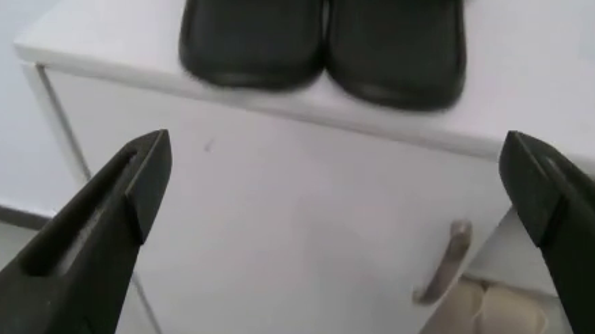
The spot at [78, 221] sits 87 millimetres from the camera.
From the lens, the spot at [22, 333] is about 65 millimetres away.
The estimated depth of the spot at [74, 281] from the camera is 75 millimetres.
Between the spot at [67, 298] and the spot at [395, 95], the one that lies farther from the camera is the spot at [395, 95].
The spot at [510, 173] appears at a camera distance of 120 millimetres.
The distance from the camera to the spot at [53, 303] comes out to 70 millimetres.
